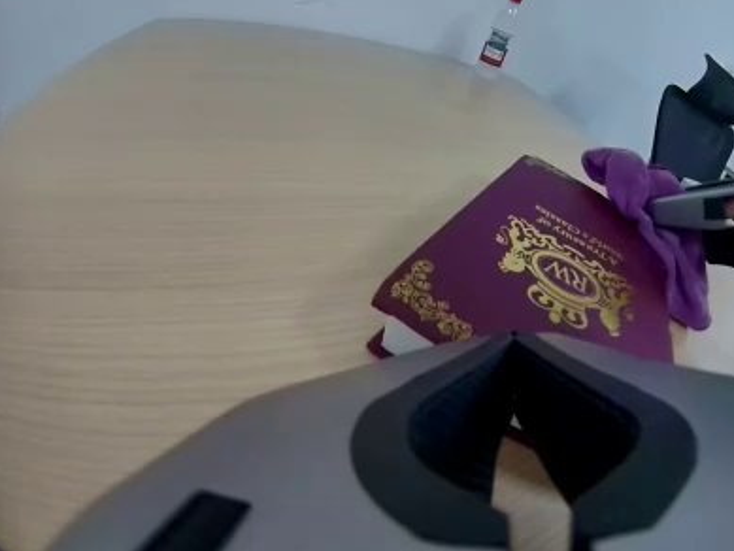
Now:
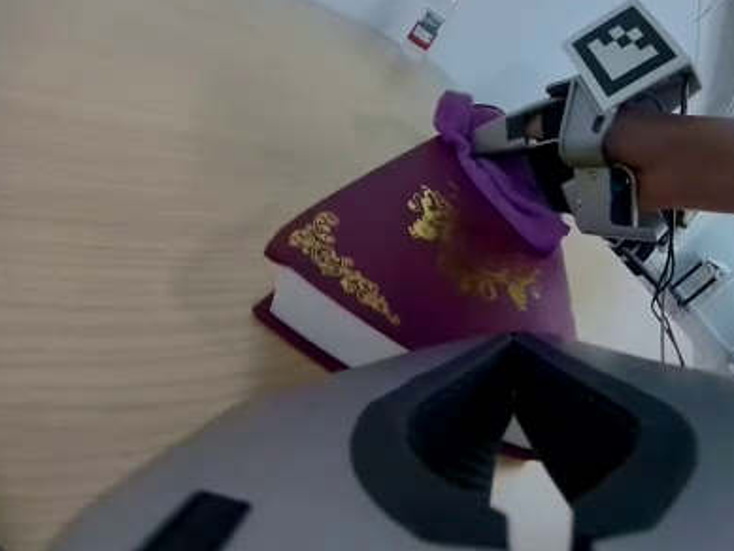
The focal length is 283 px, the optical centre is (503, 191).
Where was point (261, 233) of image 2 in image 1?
[369, 278]
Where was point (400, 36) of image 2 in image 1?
[473, 59]
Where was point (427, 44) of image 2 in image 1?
[499, 61]
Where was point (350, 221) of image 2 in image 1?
[443, 265]
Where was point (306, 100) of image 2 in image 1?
[396, 145]
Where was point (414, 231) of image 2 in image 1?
[503, 265]
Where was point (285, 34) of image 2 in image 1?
[367, 84]
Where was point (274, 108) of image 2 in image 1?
[369, 158]
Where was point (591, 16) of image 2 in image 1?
out of view
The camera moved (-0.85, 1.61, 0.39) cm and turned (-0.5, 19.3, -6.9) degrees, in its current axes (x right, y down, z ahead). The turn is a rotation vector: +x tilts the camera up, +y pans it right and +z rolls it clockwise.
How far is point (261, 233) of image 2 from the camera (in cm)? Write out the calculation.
Same point in image 1: (369, 278)
Lens distortion: too large to triangulate
Estimated depth ≈ 12.3 cm
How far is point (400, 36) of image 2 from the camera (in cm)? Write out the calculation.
Same point in image 1: (473, 59)
Lens distortion: too large to triangulate
Estimated depth ≈ 76.0 cm
